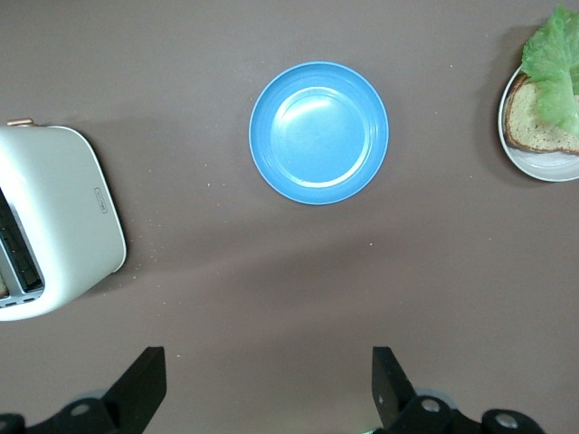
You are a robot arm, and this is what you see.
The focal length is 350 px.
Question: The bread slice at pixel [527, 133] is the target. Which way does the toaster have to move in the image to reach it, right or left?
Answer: right

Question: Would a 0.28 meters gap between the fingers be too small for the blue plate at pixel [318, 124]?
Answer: no

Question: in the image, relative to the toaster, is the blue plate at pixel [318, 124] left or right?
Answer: right

